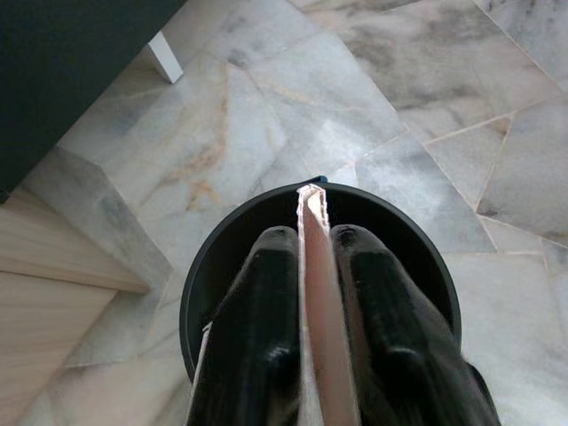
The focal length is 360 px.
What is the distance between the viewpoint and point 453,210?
671 millimetres

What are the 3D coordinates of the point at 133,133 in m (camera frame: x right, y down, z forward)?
(-0.338, -0.171, 0.788)

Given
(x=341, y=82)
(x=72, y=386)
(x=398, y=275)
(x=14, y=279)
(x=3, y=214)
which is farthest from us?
(x=341, y=82)

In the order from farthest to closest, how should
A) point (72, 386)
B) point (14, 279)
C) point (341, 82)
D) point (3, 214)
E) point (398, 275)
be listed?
1. point (341, 82)
2. point (72, 386)
3. point (3, 214)
4. point (14, 279)
5. point (398, 275)

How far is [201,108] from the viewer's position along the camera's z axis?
79.0cm

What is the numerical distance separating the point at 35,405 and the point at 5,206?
0.36m

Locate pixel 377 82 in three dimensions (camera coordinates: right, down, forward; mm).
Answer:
(197, -281, 778)

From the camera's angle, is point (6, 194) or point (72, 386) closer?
point (6, 194)

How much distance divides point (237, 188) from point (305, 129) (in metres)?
0.19

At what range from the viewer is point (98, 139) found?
792 mm

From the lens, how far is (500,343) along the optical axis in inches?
23.02

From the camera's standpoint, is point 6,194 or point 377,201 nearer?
point 377,201

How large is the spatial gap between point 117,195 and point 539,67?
93.8 centimetres

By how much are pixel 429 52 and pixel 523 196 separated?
1.215 feet

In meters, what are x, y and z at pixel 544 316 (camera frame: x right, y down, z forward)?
(0.430, 0.176, 0.596)

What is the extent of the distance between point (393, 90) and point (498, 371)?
0.56 metres

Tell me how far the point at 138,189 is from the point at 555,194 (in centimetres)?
81.5

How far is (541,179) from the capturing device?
68.2cm

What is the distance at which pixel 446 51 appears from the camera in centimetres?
79.3

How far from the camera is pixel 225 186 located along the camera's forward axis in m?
0.73

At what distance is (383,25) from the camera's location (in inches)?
32.45

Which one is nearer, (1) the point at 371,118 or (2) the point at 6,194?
(2) the point at 6,194

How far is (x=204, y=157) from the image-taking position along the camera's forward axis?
2.470 feet
